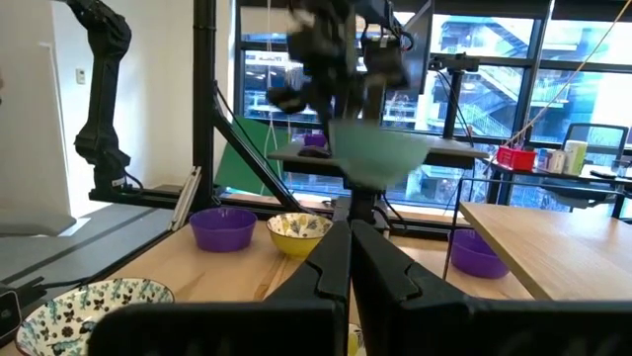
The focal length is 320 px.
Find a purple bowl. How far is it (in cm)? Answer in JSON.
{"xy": [231, 232], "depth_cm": 55.2}
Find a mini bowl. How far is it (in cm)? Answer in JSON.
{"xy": [297, 228], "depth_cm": 62.2}
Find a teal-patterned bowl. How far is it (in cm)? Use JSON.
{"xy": [55, 329], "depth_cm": 30.4}
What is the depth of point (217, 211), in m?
0.64
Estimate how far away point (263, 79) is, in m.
3.34
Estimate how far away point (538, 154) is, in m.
2.30
